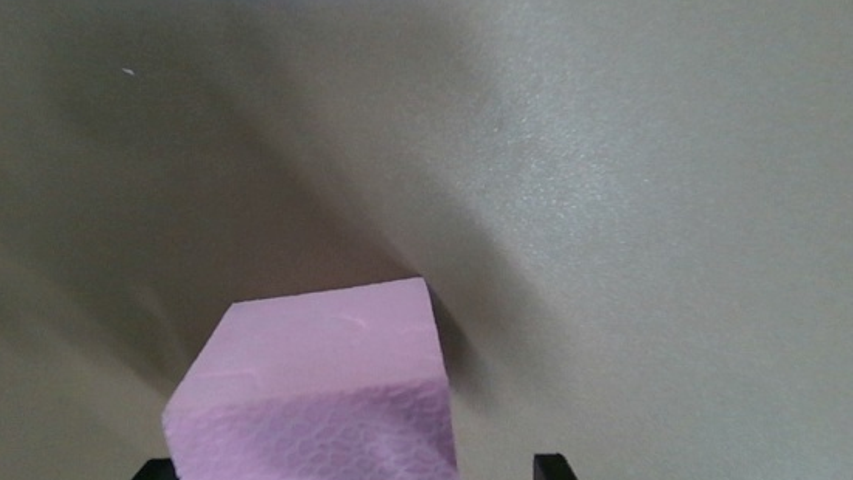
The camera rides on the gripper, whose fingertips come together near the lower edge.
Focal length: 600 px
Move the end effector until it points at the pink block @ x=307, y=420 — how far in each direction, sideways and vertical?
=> Just 0.3 in to the left and 1.2 in up.
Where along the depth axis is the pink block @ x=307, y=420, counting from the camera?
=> Estimated at 4.7 in.
